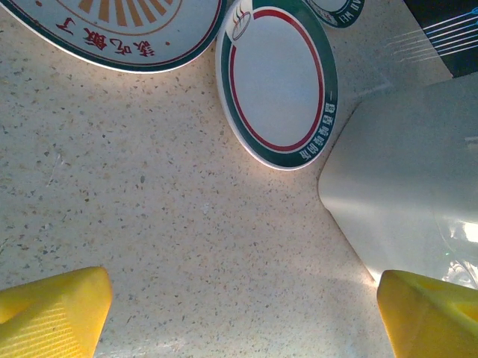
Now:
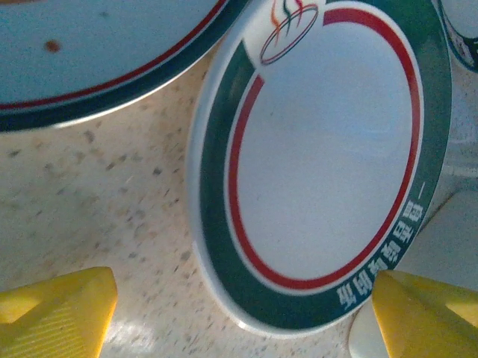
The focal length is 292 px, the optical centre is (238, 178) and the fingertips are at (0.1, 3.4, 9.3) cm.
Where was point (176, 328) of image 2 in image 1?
[225, 170]
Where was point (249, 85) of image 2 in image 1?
[230, 50]
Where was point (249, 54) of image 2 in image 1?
[228, 36]
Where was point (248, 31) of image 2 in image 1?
[226, 27]
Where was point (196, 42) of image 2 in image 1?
[210, 34]
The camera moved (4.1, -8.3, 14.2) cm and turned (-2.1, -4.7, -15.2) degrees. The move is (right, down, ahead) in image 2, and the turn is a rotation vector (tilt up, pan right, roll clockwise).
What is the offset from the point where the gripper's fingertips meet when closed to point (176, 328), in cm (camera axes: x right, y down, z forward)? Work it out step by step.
Same point in image 1: (225, 170)
Lens distortion: small
Corrected for the turn = (225, 170) rotated by (2.1, 4.7, 15.2) degrees = (253, 159)
Shift in y = 159 − 328 = -169 px
Pixels from centre = 159 − 178 = -19 px
Depth = (focal length × move down − pixels from centre × move ahead) ÷ shift = (292 × (-8.3) − (-19) × 14.2) ÷ (-169) = (-2423.6 − (-269.8)) ÷ (-169) = -2153.8 ÷ (-169) = 12.7 cm
Right of the camera = (x − centre x) × depth ÷ focal length = (176 − 238) × 12.7 ÷ 292 = -2.7 cm
Down from the camera = (y − centre y) × depth ÷ focal length = (328 − 178) × 12.7 ÷ 292 = 6.5 cm
From the fingertips = (right, down, depth) − fingertips = (-2.7, 6.5, 12.7) − (0.1, 3.4, 9.3) = (-2.8, 3.1, 3.4) cm
Would closing now pinch that exact spot? no
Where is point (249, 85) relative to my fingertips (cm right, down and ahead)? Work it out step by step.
Same point in image 1: (230, 50)
Lens distortion: small
Corrected for the turn = (230, 50) rotated by (2.1, 4.7, 15.2) degrees = (290, 42)
Shift in y = 42 − 85 = -43 px
Pixels from centre = 42 − 178 = -136 px
Depth = (focal length × move down − pixels from centre × move ahead) ÷ shift = (292 × (-8.3) − (-136) × 14.2) ÷ (-43) = (-2423.6 − (-1931.2)) ÷ (-43) = -492.4 ÷ (-43) = 11.5 cm
Right of the camera = (x − centre x) × depth ÷ focal length = (249 − 238) × 11.5 ÷ 292 = 0.4 cm
Down from the camera = (y − centre y) × depth ÷ focal length = (85 − 178) × 11.5 ÷ 292 = -3.7 cm
From the fingertips = (right, down, depth) − fingertips = (0.4, -3.7, 11.5) − (0.1, 3.4, 9.3) = (0.3, -7.1, 2.2) cm
Would closing now pinch that exact spot? no
